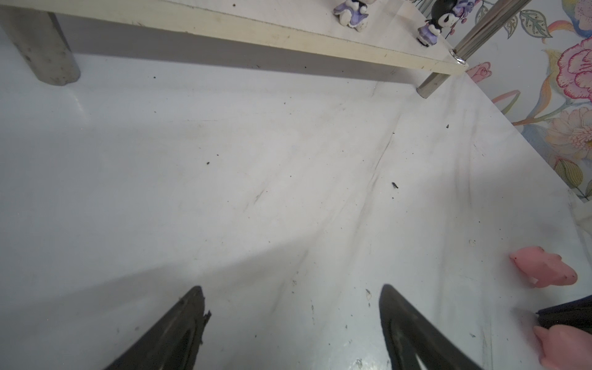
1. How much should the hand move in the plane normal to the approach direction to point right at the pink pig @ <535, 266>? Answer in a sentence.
The gripper should go 10.4 inches to the right and 3.6 inches down.
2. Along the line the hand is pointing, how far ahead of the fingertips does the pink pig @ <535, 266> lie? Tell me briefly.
Around 3.8 inches to go.
